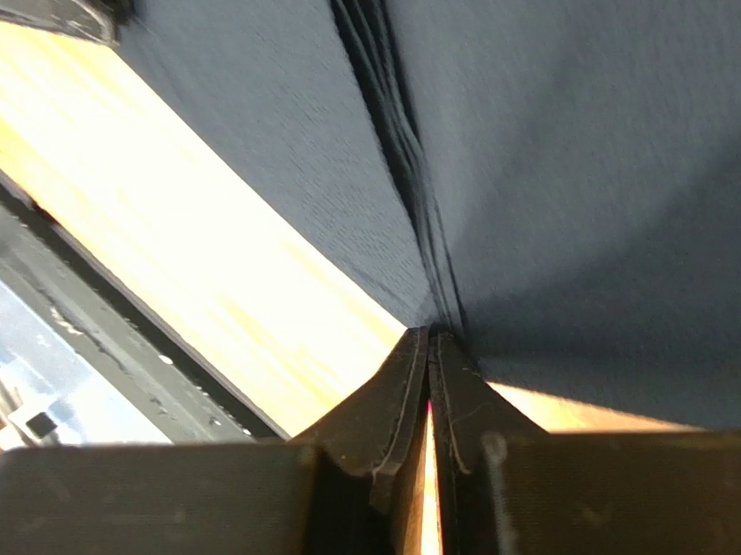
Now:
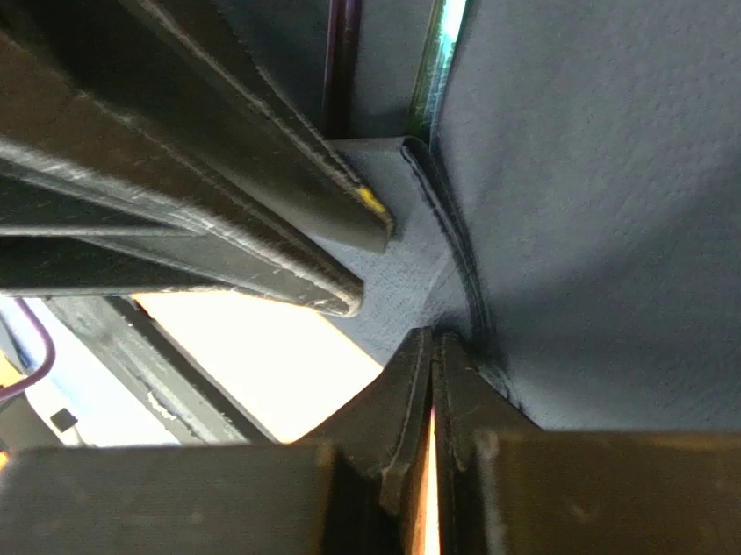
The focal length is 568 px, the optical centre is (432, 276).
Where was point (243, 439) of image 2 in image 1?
[150, 346]
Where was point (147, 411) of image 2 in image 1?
[50, 328]
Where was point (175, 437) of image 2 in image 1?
[86, 361]
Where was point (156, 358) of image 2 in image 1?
[54, 262]
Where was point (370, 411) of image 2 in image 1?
on the gripper
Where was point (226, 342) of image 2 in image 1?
[115, 220]
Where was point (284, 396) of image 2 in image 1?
[179, 277]
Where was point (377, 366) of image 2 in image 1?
[258, 206]
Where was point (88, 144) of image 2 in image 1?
out of view
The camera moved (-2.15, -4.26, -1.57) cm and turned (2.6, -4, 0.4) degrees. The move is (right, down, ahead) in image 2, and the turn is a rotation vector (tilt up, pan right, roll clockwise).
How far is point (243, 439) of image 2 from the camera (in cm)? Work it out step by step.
Match in image 1: (150, 346)
Lens distortion: small
Corrected for the turn = (150, 346) rotated by (-2.6, 4, -0.4) degrees = (197, 372)
Shift in y = 372 - 439 = -67 px
Pixels from centre = 372 - 276 = 96 px
Depth = (focal length * move down - pixels from centre * move ahead) / shift = (568 * (-4.26) - 96 * (-1.57)) / (-67) = (-2419.68 - (-150.72)) / (-67) = -2268.96 / (-67) = 33.9 cm
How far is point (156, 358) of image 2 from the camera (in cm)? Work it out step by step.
Match in image 1: (54, 262)
Lens distortion: small
Corrected for the turn = (54, 262) rotated by (-2.6, 4, -0.4) degrees = (109, 290)
Shift in y = 290 - 358 = -68 px
Pixels from centre = 290 - 276 = 14 px
Depth = (focal length * move down - pixels from centre * move ahead) / shift = (568 * (-4.26) - 14 * (-1.57)) / (-68) = (-2419.68 - (-21.98)) / (-68) = -2397.7 / (-68) = 35.3 cm
